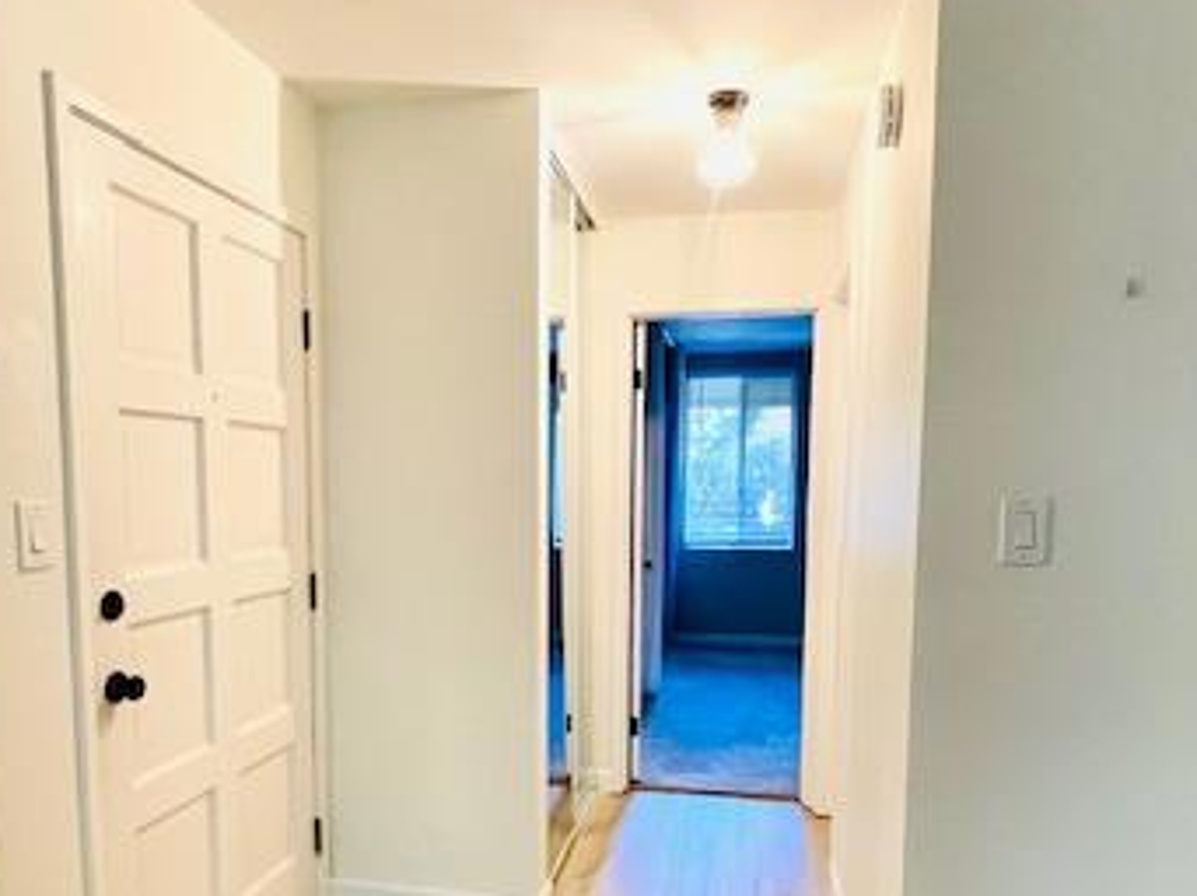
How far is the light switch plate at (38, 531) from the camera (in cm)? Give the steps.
Opposite edges: (36, 500), (41, 569)
Physical size ~ 12.1 cm
Size in pixels = sqrt((41 - 36)**2 + (569 - 500)**2) = 69 px
Focal length ~ 950 px
Distance from the camera = focal length * physical size / size in pixels = 950 * 12.1 / 69 = 166.6 cm
